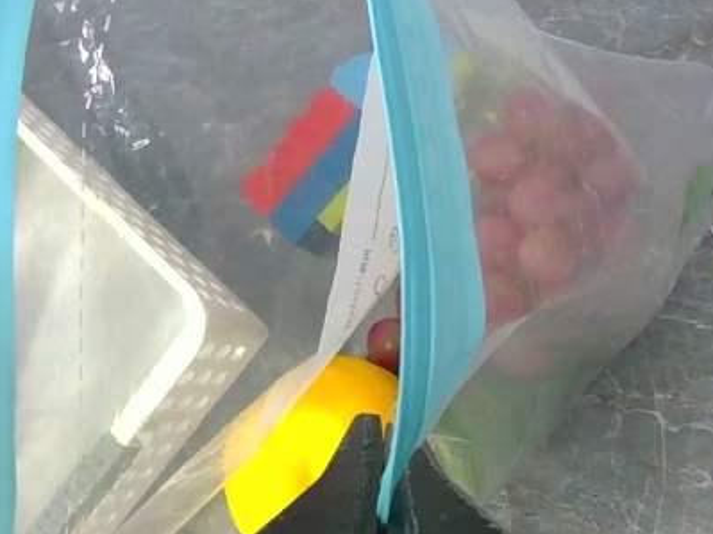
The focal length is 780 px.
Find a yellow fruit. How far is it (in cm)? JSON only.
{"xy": [351, 392], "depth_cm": 26.4}
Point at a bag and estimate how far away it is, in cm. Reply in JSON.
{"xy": [293, 150], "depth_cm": 34.7}
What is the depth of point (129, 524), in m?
0.347
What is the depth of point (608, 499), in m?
0.325
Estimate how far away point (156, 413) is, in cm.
29.8
